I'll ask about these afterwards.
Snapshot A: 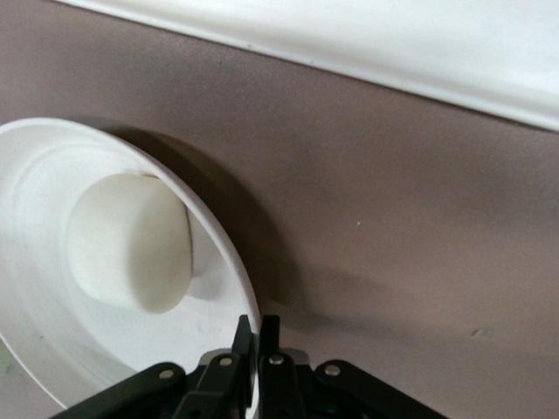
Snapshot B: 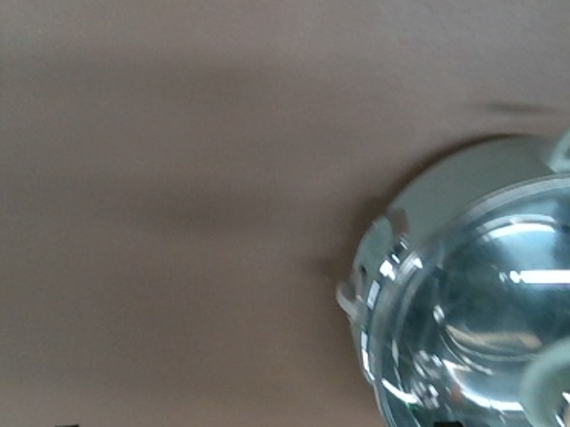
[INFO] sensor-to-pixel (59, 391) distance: 0.55 metres
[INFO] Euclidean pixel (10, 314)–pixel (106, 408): 0.12 metres
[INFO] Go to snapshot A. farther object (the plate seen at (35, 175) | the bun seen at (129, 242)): the plate
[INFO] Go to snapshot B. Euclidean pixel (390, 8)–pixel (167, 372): 0.36 metres
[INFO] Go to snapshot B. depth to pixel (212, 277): 0.51 metres
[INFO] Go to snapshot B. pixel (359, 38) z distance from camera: 0.44 metres
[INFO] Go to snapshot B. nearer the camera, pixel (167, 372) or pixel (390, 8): pixel (390, 8)
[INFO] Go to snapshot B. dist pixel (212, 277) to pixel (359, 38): 0.23 metres
